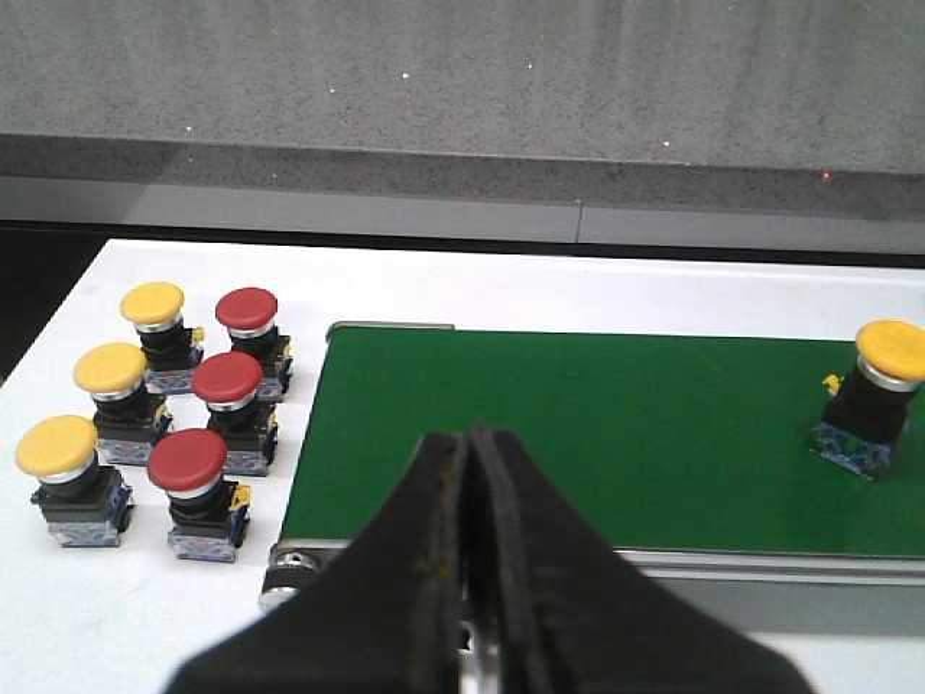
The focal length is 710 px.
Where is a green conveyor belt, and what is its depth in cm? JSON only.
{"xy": [672, 437], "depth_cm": 37.8}
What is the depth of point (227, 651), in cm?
5.8
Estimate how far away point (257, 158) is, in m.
0.575
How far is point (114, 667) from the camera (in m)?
0.349
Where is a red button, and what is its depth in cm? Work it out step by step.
Location: (188, 459)
Opposite edges: (149, 459), (224, 459)
Size in the image = 224 - 149 = 75 px
Real size ~ 3.7 cm
Depth = focal length * real size / size in the image = 710 * 3.7 / 75 = 35.0 cm
